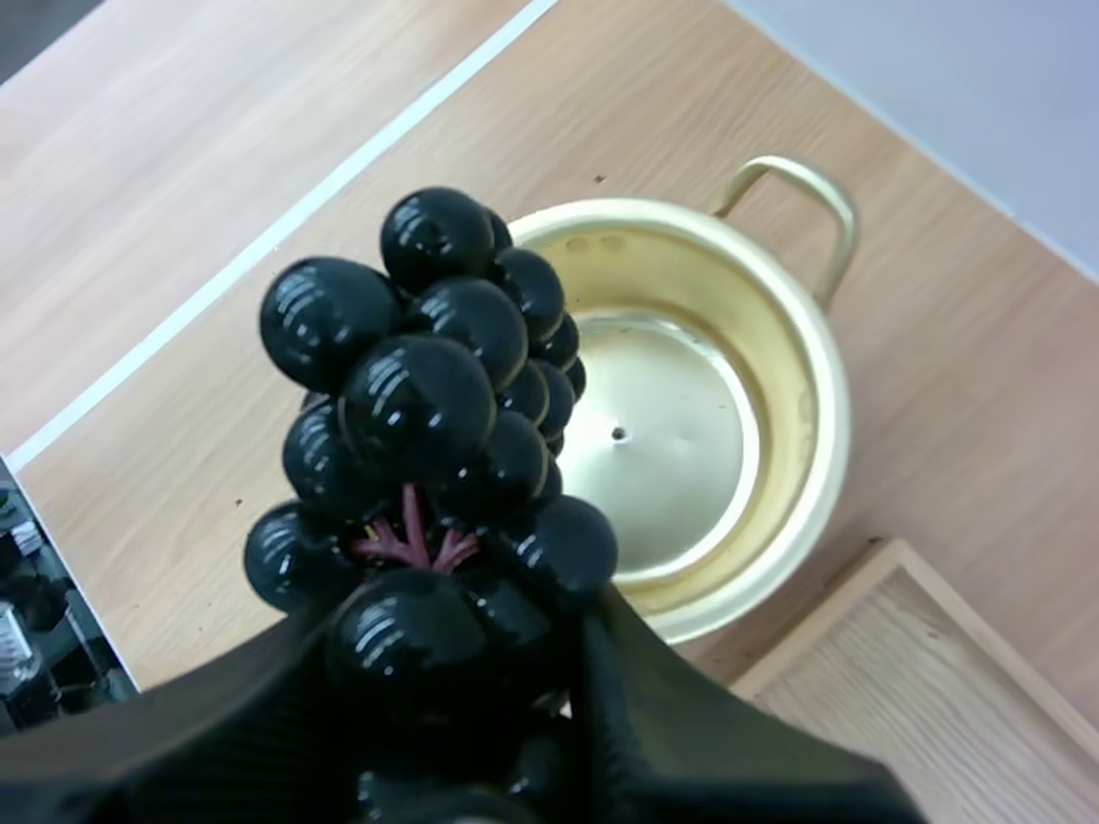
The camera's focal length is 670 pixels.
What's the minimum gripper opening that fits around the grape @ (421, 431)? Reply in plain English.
2.1 centimetres wide.
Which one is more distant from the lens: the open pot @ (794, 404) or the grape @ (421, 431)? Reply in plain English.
the open pot
